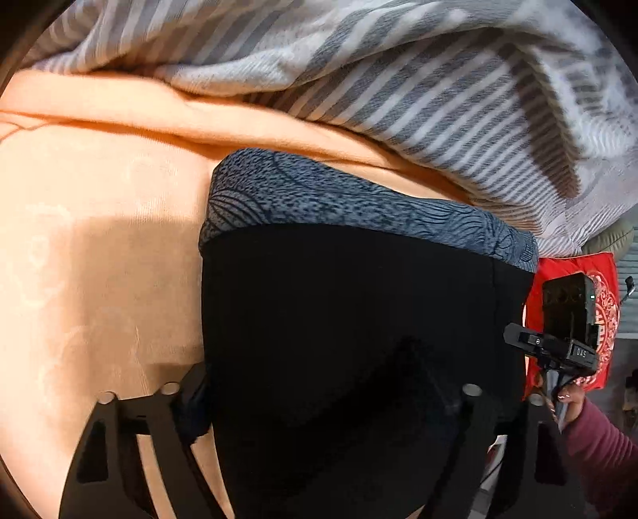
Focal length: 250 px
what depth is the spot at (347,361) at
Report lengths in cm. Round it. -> About 10 centimetres.
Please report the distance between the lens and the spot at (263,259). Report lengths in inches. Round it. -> About 4 inches.
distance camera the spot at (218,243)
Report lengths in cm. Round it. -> About 10 centimetres.
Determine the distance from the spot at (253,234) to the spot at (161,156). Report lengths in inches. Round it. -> About 3 inches.
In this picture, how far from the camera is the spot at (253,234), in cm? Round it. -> About 10 centimetres.
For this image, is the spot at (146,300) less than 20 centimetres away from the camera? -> Yep.
